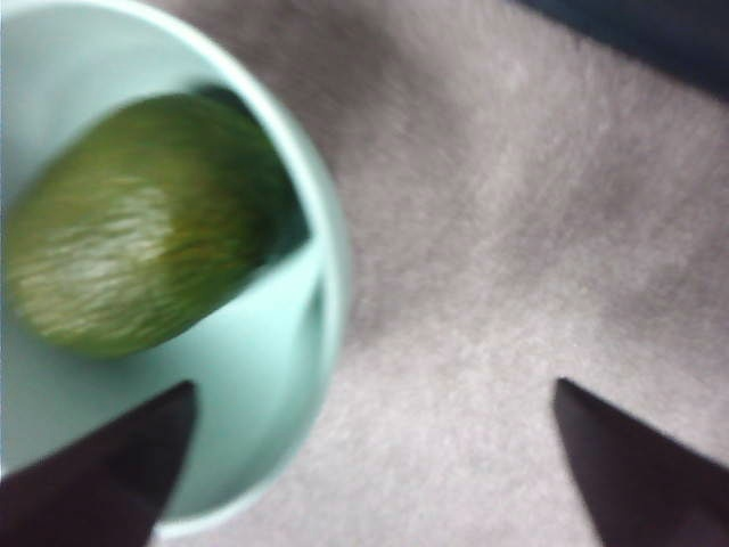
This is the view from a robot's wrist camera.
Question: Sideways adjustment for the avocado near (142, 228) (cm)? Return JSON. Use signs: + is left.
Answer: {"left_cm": 5.1}

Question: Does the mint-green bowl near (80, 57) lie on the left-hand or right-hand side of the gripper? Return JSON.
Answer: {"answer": "left"}

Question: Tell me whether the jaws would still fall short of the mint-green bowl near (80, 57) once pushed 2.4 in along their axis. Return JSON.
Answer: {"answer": false}

